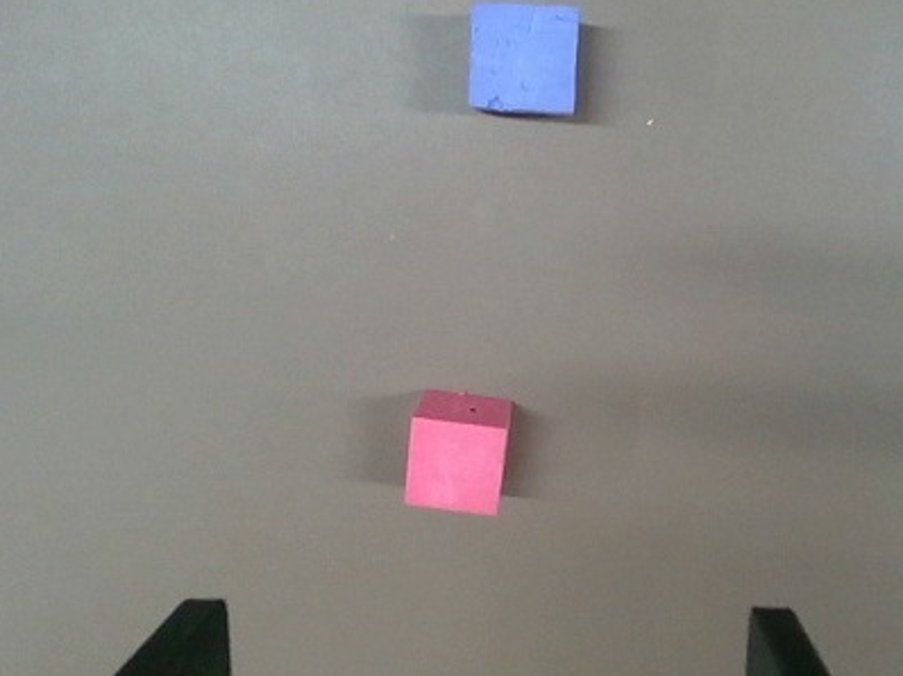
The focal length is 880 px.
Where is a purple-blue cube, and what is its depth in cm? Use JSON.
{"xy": [525, 44], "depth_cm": 50.2}
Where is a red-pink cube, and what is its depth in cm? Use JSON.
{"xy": [459, 429], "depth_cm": 55.2}
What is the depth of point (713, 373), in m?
0.602
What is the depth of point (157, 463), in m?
0.620
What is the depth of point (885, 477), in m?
0.616
